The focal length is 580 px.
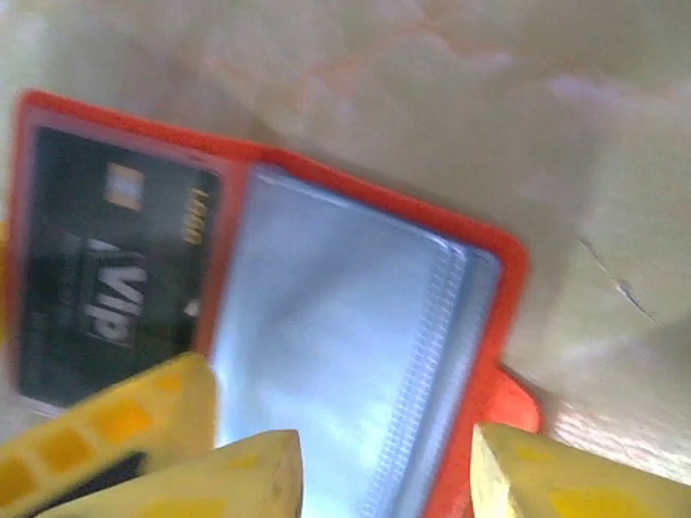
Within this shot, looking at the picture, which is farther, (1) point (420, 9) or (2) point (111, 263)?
(2) point (111, 263)

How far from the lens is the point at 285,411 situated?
15.8cm

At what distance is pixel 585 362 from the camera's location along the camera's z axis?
12.0 centimetres

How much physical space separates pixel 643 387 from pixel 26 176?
166 millimetres

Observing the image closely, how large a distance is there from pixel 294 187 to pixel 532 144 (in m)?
0.06

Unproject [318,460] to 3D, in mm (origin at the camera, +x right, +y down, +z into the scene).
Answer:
(-7, 52, 155)

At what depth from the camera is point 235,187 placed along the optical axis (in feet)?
0.49

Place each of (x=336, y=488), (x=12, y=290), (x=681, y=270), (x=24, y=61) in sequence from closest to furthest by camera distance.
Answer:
(x=681, y=270)
(x=336, y=488)
(x=12, y=290)
(x=24, y=61)

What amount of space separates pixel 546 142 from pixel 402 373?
6.1cm

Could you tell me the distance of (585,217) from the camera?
0.380 feet

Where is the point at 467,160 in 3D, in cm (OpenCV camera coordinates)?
(2.8, -2.2, 12.9)

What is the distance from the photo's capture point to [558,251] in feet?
0.39

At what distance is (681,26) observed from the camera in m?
0.10

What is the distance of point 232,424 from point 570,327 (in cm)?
10.0

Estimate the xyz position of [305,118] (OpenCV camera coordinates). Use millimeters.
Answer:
(-11, -37, 153)

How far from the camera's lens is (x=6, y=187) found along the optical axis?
0.816 ft

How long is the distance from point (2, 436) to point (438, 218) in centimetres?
25.6

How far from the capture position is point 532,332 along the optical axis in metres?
0.13

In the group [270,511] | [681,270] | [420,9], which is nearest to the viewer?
[270,511]

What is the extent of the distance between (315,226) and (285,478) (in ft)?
0.23

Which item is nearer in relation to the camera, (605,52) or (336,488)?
(605,52)

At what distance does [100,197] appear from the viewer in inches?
6.35

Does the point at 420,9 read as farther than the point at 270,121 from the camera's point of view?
No
